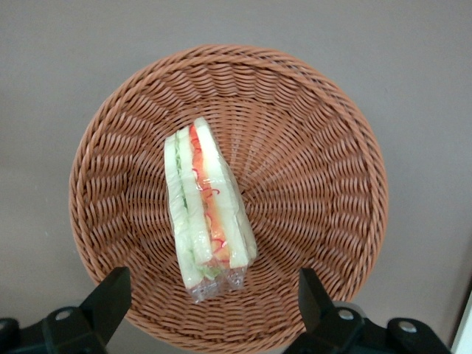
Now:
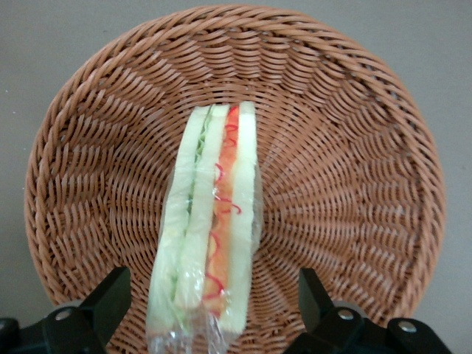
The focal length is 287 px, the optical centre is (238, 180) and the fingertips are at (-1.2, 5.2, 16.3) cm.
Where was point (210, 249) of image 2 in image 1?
[208, 224]
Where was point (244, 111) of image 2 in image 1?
[199, 126]
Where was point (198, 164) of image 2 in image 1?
[181, 174]
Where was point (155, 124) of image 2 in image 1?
[144, 163]
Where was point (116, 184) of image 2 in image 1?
[136, 218]
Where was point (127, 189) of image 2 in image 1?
[146, 218]
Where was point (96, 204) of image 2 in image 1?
[129, 238]
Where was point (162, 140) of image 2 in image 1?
[154, 172]
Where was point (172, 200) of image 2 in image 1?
[172, 205]
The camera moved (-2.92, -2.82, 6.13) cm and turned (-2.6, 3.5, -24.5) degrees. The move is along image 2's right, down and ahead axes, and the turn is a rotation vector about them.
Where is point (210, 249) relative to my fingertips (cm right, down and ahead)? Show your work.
In image 1: (208, 224)
Lens distortion: small
With the camera's turn undone = (208, 224) rotated by (2.6, -3.5, 24.5) degrees = (178, 191)
Shift in y = 191 - 249 = -58 px
Pixels from centre = 191 - 180 = 11 px
Depth = (focal length · move down - pixels from centre · move ahead) / shift = (287 · (-2.82) - 11 · 6.13) / (-58) = (-809.34 - 67.43) / (-58) = -876.77 / (-58) = 15.1 cm
Right of the camera = (x - centre x) · depth / focal length = (210 - 238) · 15.1 / 287 = -1.5 cm
Down from the camera = (y - centre y) · depth / focal length = (249 - 180) · 15.1 / 287 = 3.6 cm
Offset = (right, down, depth) - fingertips = (-1.5, 3.6, 15.1) - (-1.2, 5.2, 16.3) = (-0.3, -1.6, -1.2) cm
Between the fingers? maybe
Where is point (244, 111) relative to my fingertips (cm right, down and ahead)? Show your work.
In image 1: (199, 126)
Lens distortion: small
With the camera's turn undone = (199, 126) rotated by (2.6, -3.5, 24.5) degrees = (210, 97)
Shift in x = 210 - 244 = -34 px
Pixels from centre = 210 - 238 = -28 px
Depth = (focal length · move right - pixels from centre · move ahead) / shift = (287 · (-2.92) - (-28) · 6.13) / (-34) = (-838.04 - (-171.64)) / (-34) = -666.4 / (-34) = 19.6 cm
Right of the camera = (x - centre x) · depth / focal length = (244 - 238) · 19.6 / 287 = 0.4 cm
Down from the camera = (y - centre y) · depth / focal length = (111 - 180) · 19.6 / 287 = -4.7 cm
Offset = (right, down, depth) - fingertips = (0.4, -4.7, 19.6) - (-1.2, 5.2, 16.3) = (1.6, -9.9, 3.3) cm
Between the fingers? no
